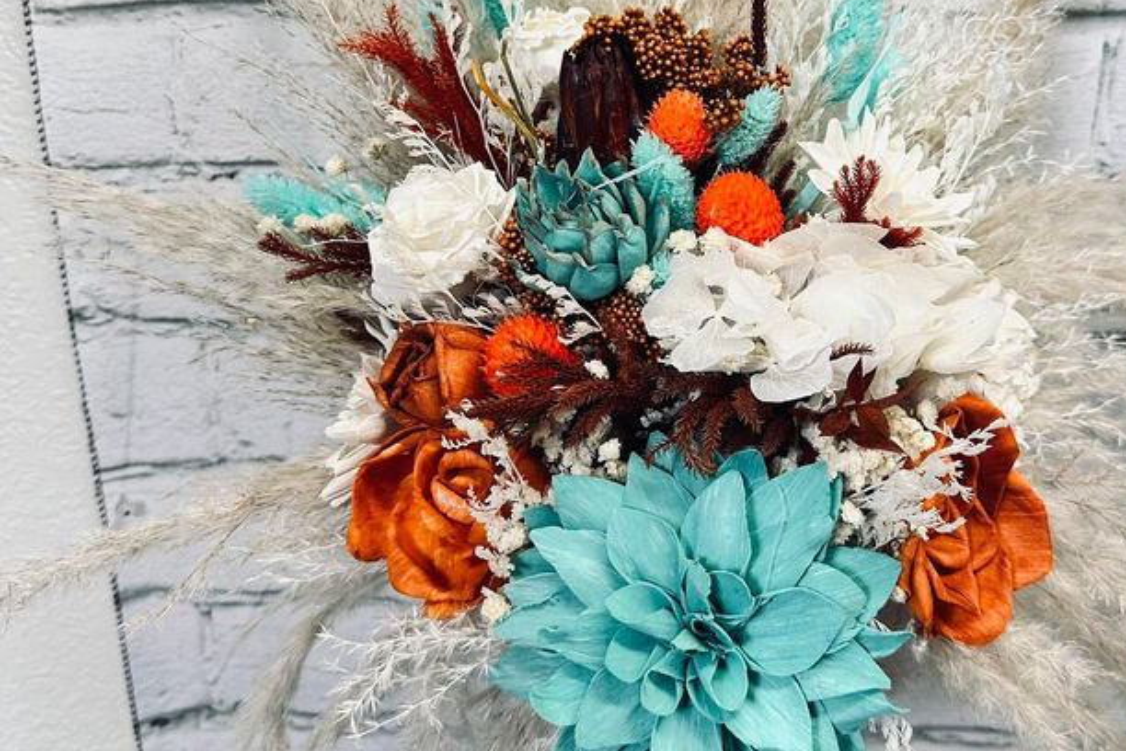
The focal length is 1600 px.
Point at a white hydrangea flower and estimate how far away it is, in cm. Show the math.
Position in the image: (832, 311)
Endpoints: (648, 304), (1023, 319)
Size in pixels = √((1023 - 648)² + (319 - 304)²) = 375 px
True size ≈ 12.0 cm
Distance = focal length × true size / size in pixels = 1600 × 12.0 / 375 = 51.2 cm
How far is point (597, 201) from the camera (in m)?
0.53
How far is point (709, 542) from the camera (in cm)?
50.8
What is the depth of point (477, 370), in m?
0.53
